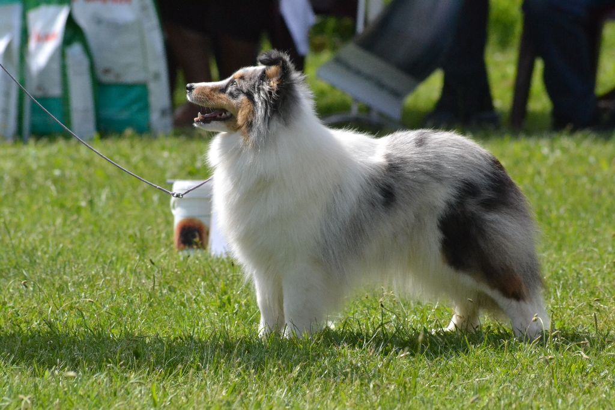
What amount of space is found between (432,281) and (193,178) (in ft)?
19.5

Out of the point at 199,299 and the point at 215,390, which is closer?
the point at 215,390

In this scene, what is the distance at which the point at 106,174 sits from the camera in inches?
513

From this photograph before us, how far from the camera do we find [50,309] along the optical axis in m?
7.43

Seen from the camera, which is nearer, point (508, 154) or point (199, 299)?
point (199, 299)

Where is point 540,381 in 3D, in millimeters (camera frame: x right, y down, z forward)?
(860, 650, 5918)

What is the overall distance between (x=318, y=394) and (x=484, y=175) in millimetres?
1667

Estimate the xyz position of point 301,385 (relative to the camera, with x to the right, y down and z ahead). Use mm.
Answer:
(-23, 656, 5852)

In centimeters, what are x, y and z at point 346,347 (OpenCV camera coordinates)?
(16, 57, 646)

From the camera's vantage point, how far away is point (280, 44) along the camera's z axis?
645 inches

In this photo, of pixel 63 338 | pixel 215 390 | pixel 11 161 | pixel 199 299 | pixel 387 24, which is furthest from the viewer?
pixel 387 24

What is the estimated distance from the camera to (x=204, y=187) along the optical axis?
366 inches

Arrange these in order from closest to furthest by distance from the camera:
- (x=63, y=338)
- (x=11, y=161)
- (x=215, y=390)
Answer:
(x=215, y=390)
(x=63, y=338)
(x=11, y=161)

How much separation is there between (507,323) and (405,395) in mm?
1713

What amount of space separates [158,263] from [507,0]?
60.6 ft

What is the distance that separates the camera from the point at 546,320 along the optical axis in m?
7.18

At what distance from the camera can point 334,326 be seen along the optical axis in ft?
24.1

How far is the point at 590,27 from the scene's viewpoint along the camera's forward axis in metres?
16.4

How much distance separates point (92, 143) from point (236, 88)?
26.9ft

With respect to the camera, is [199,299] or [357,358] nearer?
[357,358]

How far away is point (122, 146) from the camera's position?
46.4 feet

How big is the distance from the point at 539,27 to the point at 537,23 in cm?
4

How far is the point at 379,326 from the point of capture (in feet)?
22.7
